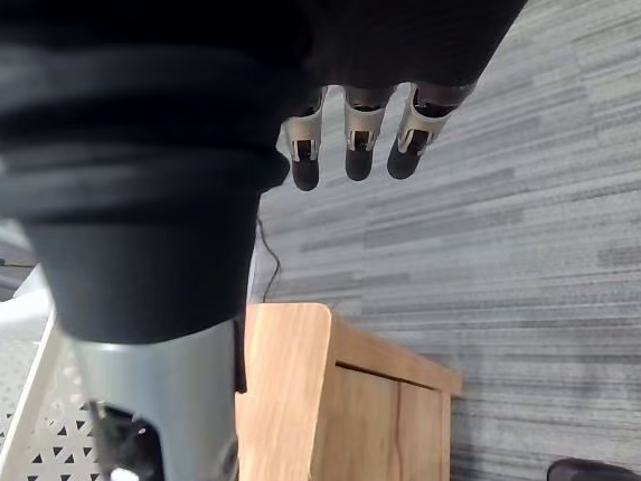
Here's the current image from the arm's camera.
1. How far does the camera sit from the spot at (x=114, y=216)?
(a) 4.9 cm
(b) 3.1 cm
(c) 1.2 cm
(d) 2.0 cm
a
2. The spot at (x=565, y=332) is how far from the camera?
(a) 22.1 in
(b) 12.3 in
a
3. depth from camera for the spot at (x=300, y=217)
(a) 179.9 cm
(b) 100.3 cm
b
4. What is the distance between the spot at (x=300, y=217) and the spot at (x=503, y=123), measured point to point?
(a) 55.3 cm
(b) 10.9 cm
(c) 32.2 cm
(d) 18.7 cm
a
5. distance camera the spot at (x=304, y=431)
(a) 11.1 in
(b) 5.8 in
a
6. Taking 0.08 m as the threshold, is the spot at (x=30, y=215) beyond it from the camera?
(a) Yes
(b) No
b
